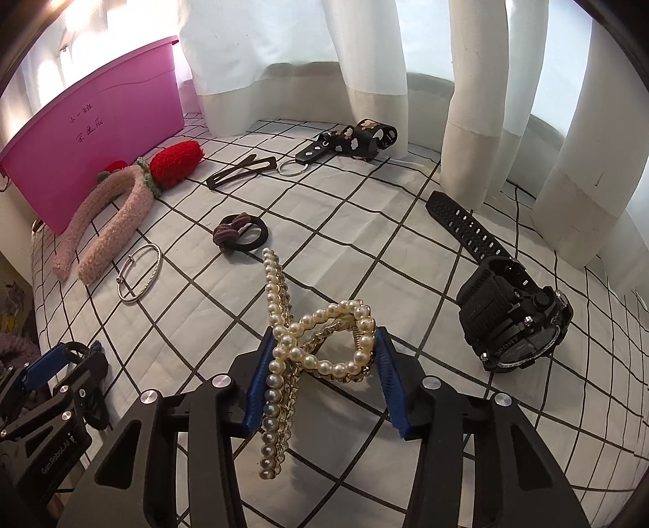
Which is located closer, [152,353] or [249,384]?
[249,384]

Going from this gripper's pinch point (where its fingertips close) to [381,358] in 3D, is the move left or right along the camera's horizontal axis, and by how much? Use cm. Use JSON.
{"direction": "right", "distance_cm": 2.2}

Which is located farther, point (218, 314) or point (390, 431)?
point (218, 314)

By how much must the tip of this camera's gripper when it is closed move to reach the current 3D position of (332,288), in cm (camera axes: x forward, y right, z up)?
(1.5, 0.3, 3.0)

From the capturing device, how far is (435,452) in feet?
0.15

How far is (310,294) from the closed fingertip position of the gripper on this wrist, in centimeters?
3.1

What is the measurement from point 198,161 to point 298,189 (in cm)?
13.4

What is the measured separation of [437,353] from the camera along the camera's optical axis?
0.393 ft

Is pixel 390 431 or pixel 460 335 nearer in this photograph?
pixel 390 431

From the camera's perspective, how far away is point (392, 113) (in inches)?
7.37

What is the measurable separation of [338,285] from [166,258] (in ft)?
0.44

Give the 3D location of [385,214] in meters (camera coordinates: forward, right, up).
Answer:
(0.177, 0.044, 0.046)

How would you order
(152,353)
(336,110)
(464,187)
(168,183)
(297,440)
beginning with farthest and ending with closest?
(336,110) → (168,183) → (464,187) → (152,353) → (297,440)

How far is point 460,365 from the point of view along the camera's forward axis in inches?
4.51

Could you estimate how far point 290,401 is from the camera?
0.10 metres

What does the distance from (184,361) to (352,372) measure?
9.5 centimetres

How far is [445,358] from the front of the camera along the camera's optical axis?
11.8cm

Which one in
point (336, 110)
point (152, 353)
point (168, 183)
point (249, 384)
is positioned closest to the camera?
point (249, 384)

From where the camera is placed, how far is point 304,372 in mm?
118

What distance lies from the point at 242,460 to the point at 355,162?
9.72 inches

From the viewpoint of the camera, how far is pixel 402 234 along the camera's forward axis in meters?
0.17

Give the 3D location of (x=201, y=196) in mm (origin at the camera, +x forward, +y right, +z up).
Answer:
(206, -116, 76)

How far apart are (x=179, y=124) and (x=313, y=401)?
47.0 cm

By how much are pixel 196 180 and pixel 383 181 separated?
0.621ft

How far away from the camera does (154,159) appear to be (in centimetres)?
20.3

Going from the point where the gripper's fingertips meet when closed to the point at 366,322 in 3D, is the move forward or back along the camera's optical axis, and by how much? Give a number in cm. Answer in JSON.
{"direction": "back", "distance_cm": 3.0}

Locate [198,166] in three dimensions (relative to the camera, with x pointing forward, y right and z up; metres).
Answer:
(0.242, -0.146, 0.128)
